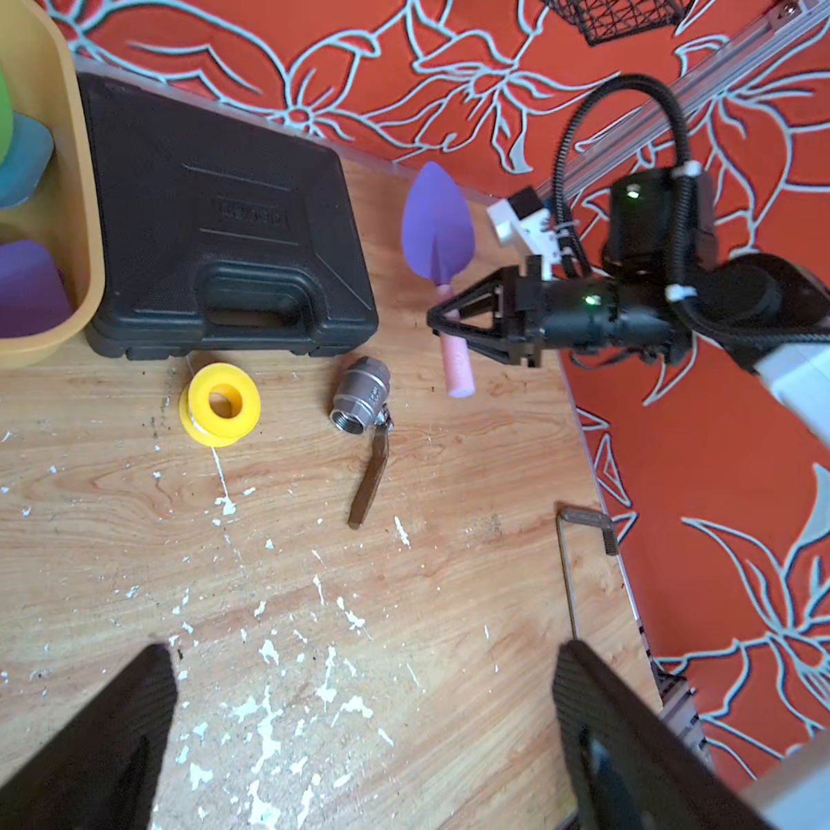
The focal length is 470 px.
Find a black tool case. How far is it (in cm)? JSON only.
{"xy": [236, 266], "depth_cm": 35.5}
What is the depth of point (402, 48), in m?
0.495
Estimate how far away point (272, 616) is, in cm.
36.1
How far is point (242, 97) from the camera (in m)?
0.502
